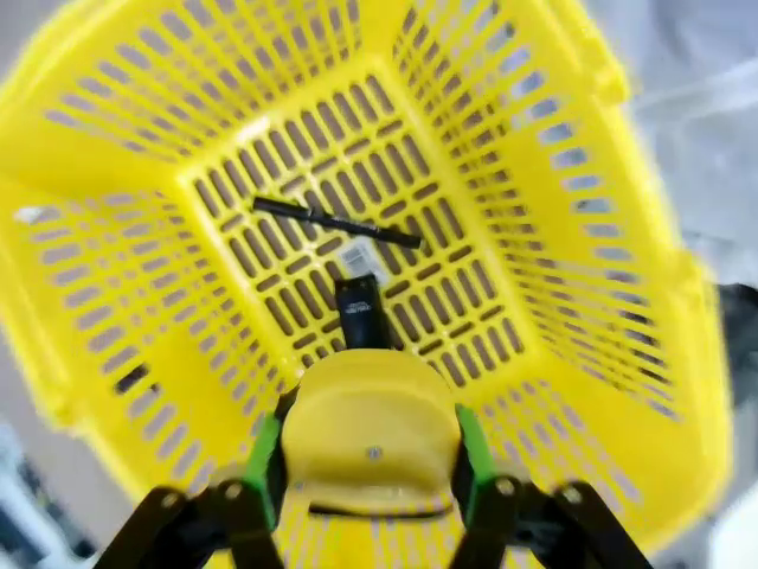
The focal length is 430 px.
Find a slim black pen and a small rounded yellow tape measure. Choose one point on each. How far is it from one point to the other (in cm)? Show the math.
Slim black pen: pixel (334, 224), depth ≈ 30.6 cm
Small rounded yellow tape measure: pixel (370, 430), depth ≈ 11.8 cm
Difference in the image plane ≈ 9.4 cm
Depth difference = 30.6 - 11.8 = 18.8 cm
Total distance = sqrt(difference in the image plane^2 + depth difference^2) = sqrt(9.4^2 + 18.8^2) = 21.0 cm
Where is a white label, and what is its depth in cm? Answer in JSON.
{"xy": [360, 257], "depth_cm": 31.6}
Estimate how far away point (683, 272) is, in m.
0.137
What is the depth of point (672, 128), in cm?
27.2
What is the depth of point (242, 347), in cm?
29.0
